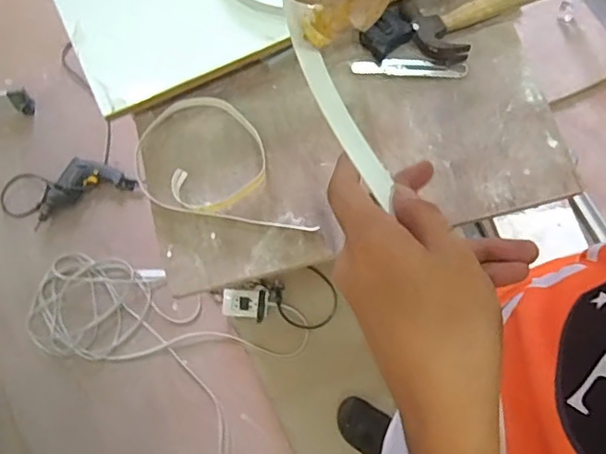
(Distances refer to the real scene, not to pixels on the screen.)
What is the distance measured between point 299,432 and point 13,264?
36.28 inches

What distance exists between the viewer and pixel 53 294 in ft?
5.038

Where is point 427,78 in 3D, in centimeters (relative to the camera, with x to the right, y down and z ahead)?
(18.9, -22.6, 85.7)

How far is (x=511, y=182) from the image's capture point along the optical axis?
0.815m

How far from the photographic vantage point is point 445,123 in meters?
0.838

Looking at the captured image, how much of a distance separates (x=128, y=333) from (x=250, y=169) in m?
0.853

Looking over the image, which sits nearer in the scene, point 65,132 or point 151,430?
point 151,430

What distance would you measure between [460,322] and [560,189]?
63.4 cm

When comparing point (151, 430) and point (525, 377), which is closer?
point (525, 377)

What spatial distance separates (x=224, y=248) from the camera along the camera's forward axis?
0.794 m

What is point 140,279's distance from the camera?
154.3 cm

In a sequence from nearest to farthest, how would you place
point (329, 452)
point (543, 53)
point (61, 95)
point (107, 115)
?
point (107, 115), point (329, 452), point (543, 53), point (61, 95)

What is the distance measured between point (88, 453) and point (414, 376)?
1.361 metres

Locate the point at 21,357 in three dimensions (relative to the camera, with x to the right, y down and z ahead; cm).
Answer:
(-73.6, 34.2, 147.4)

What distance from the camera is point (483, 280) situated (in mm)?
265

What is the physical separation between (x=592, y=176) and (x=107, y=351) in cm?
142.7

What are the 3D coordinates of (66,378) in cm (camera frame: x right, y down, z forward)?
(-61.4, 39.4, 145.8)

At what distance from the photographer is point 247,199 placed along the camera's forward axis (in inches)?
31.77

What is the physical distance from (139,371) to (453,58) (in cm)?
109.1

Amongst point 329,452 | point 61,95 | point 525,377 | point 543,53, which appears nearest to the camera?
point 525,377

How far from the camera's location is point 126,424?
1420 millimetres

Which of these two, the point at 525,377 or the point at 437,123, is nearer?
the point at 525,377

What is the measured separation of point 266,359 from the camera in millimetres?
1480
